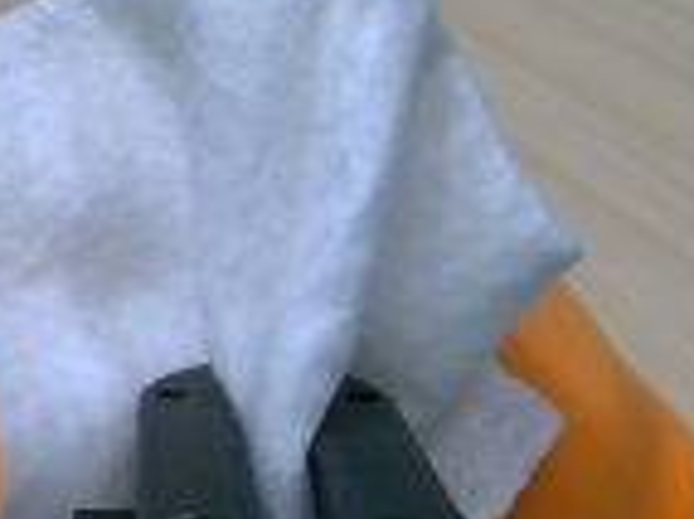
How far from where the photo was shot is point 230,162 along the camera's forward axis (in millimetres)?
105

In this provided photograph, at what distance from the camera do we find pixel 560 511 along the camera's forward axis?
133 millimetres

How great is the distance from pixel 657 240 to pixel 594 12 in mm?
103

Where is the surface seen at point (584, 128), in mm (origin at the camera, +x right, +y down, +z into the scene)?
(62, -34, 307)

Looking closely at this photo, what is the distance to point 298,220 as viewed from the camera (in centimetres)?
9.8

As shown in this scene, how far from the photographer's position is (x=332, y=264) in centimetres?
9.6

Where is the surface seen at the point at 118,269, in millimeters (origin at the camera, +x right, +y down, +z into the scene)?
(-24, 1, 110)

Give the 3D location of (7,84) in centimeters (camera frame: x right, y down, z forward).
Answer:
(-3.6, -1.9, 11.0)

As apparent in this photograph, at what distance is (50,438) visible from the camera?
3.98 inches

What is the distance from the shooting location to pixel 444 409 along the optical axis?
0.124 meters

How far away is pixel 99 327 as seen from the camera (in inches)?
4.35

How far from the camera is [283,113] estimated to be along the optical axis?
102 mm

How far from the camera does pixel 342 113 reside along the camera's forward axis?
0.100 m

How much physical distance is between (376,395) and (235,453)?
18 mm

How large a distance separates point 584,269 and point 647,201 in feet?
0.101
